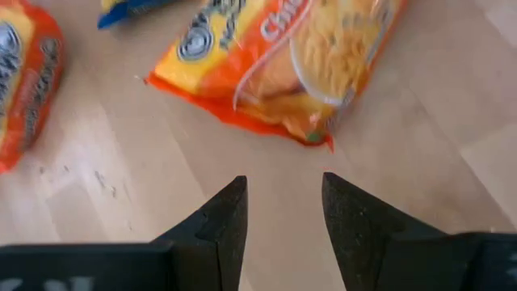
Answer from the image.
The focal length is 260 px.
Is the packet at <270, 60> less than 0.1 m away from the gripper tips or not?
Yes.

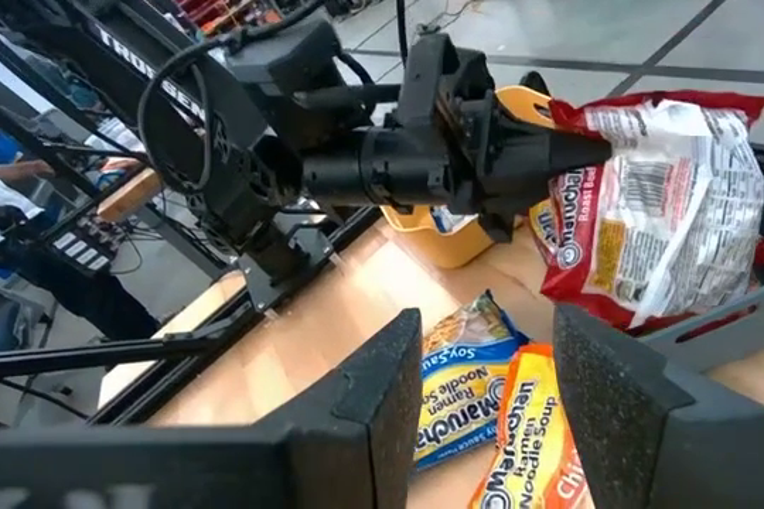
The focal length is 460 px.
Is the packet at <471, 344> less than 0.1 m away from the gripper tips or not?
No.

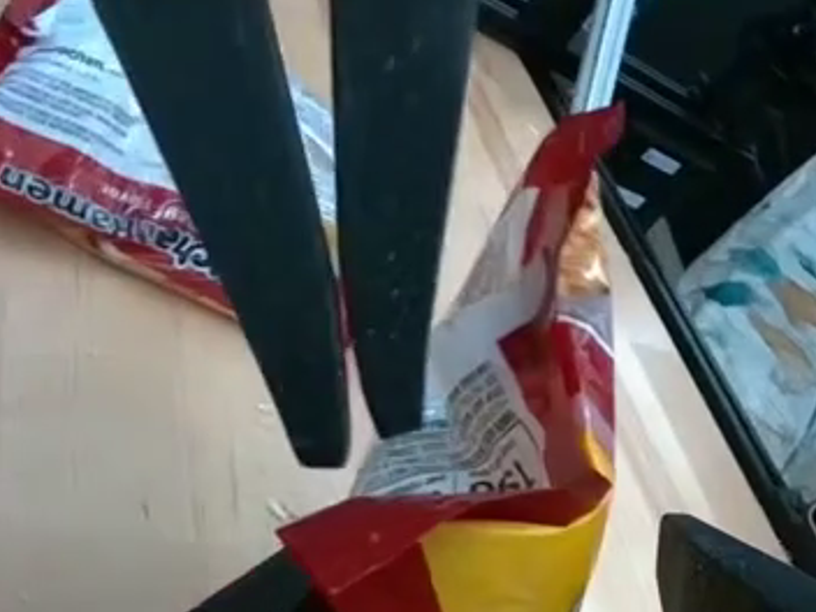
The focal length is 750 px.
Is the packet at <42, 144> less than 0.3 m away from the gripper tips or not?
Yes.

